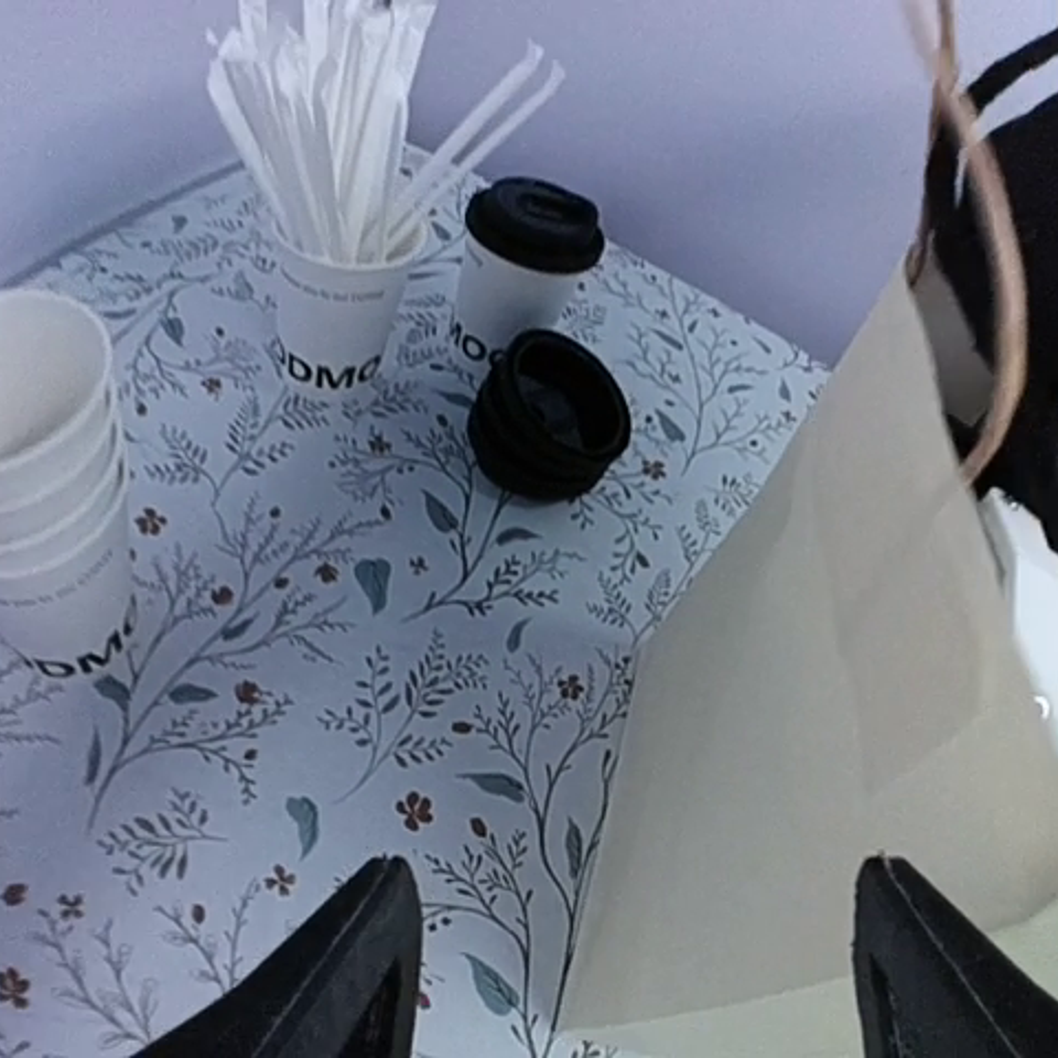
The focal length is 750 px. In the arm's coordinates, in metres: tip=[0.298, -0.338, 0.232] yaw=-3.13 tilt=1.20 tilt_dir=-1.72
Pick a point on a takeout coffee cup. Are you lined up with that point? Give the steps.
Takeout coffee cup: pixel (336, 309)
Spot straight below the gripper: (420, 998)
Error right in the picture ≈ -0.110 m
Error up in the picture ≈ 0.304 m
Picture right, in the arm's axes = (cos(yaw), sin(yaw)) = (cos(-3.13), sin(-3.13)) = (-1.000, -0.012)
Picture up, in the arm's axes = (-sin(yaw), cos(yaw)) = (0.012, -1.000)
Move = error right × picture right + error up × picture up = -0.110 × (-1.000, -0.012) + 0.304 × (0.012, -1.000) = (0.114, -0.303) m
Target = tip + move = (0.298, -0.338) + (0.114, -0.303) = (0.412, -0.641) m
Length of the move = √(0.114² + (-0.303)²) = 0.324 m
Lined up (within 0.02 m)? 0.324 ≥ 0.02, so no
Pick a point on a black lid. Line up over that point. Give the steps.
Black lid: pixel (532, 221)
Spot straight below the gripper: (420, 998)
Error right in the picture ≈ -0.022 m (measured in the arm's xy plane; from this camera angle, the point appears right of the landing spot)
Error up in the picture ≈ 0.379 m
Picture right, in the arm's axes = (cos(yaw), sin(yaw)) = (cos(-3.13), sin(-3.13)) = (-1.000, -0.012)
Picture up, in the arm's axes = (-sin(yaw), cos(yaw)) = (0.012, -1.000)
Move = error right × picture right + error up × picture up = -0.022 × (-1.000, -0.012) + 0.379 × (0.012, -1.000) = (0.027, -0.379) m
Target = tip + move = (0.298, -0.338) + (0.027, -0.379) = (0.325, -0.717) m
Length of the move = √(0.027² + (-0.379)²) = 0.380 m
Lined up before the move (within 0.02 m)? 0.380 ≥ 0.02, so no
